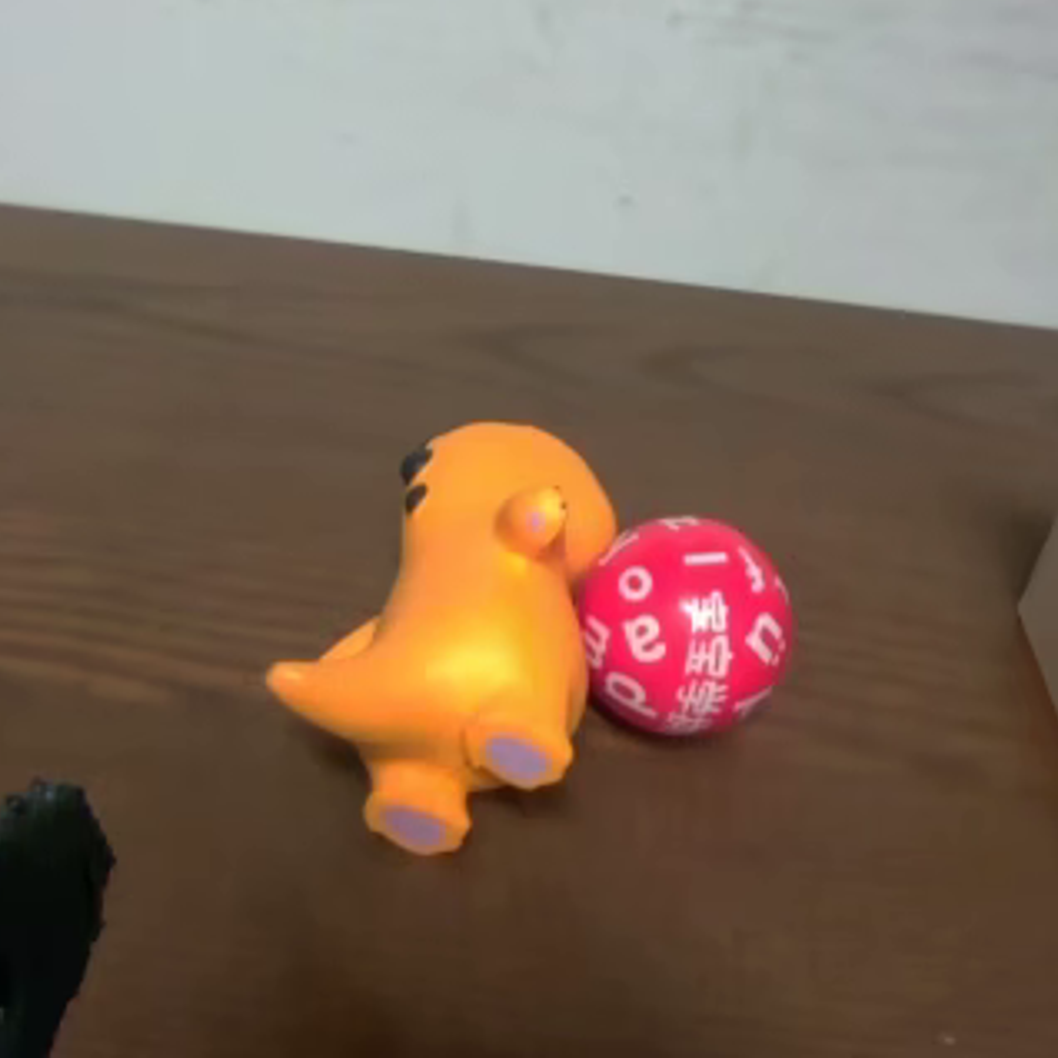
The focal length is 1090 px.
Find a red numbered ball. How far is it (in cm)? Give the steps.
Position in the image: (687, 607)
Edges: (669, 521), (706, 731)
Size in pixels = √((706 − 669)² + (731 − 521)²) = 213 px
Real size ≈ 5.9 cm
Depth = focal length × real size ÷ size in pixels = 1090 × 5.9 ÷ 213 = 30.2 cm
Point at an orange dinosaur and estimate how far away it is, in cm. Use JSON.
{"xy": [447, 687], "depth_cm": 25.3}
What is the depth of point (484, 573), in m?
0.28
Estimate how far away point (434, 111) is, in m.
0.57
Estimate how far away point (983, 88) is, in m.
0.55
